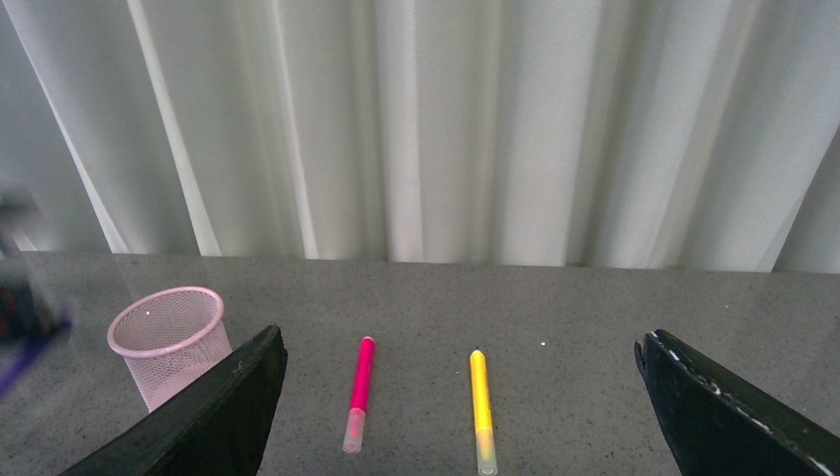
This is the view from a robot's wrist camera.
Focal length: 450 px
Input: Quick one: is the pink pen leftward of the tool tip? (Y/N)
Output: Y
Input: gap between jaw tips and the yellow marker? No need to be exact.
Output: That's about 32 cm.
Input: Looking through the wrist camera, do I go up or down to face the pink pen head-on?
Output: That's a move down.
